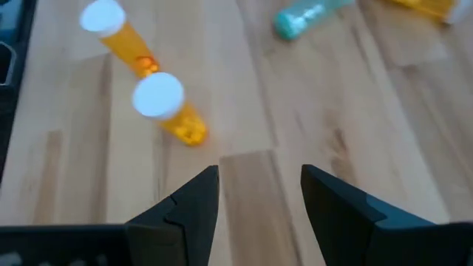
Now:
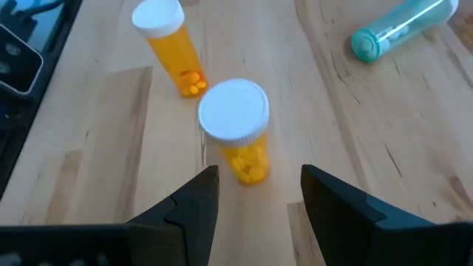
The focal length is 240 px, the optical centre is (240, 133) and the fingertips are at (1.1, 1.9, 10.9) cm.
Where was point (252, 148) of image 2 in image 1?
[182, 119]
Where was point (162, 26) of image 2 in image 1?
[108, 27]
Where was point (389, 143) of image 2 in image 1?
[297, 109]
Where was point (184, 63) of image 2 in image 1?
[134, 52]
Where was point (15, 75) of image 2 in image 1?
out of view
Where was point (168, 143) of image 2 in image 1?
[131, 118]
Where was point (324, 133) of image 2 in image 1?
[250, 103]
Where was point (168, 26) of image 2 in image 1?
[113, 27]
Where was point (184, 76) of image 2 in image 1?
[137, 62]
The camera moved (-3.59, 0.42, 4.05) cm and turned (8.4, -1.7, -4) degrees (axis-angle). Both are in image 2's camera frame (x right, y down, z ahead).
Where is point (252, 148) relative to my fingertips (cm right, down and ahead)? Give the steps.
Same point in image 1: (182, 119)
Lens distortion: small
Corrected for the turn = (182, 119) rotated by (-8.4, 1.7, 4) degrees = (189, 150)
Disparity in x = 189 - 252 = -63 px
Pixels from centre = 189 - 240 = -51 px
Depth = (focal length · move right - pixels from centre · move ahead) / disparity = (240 · (-3.59) - (-51) · 4.05) / (-63) = (-861.6 - (-206.55)) / (-63) = -655.05 / (-63) = 10.4 cm
Right of the camera = (x - centre x) · depth / focal length = (252 - 240) · 10.4 / 240 = 0.5 cm
Down from the camera = (y - centre y) · depth / focal length = (148 - 133) · 10.4 / 240 = 0.7 cm
From the fingertips = (right, down, depth) - fingertips = (0.5, 0.7, 10.4) - (1.1, 1.9, 10.9) = (-0.6, -1.2, -0.5) cm
Is that point where the fingertips would close? maybe
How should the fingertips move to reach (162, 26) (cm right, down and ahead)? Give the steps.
Same point in image 1: (108, 27)
Lens distortion: small
Corrected for the turn = (108, 27) rotated by (-8.4, 1.7, 4) degrees = (130, 60)
Disparity in y = 60 - 26 = 34 px
Pixels from centre = 60 - 133 = -73 px
Depth = (focal length · move down - pixels from centre · move ahead) / disparity = (240 · 0.42 - (-73) · 4.05) / 34 = (100.8 - (-295.65)) / 34 = 396.45 / 34 = 11.7 cm
Right of the camera = (x - centre x) · depth / focal length = (162 - 240) · 11.7 / 240 = -3.8 cm
Down from the camera = (y - centre y) · depth / focal length = (26 - 133) · 11.7 / 240 = -5.2 cm
From the fingertips = (right, down, depth) - fingertips = (-3.8, -5.2, 11.7) - (1.1, 1.9, 10.9) = (-4.9, -7.1, 0.8) cm
Is that point where the fingertips would close? no
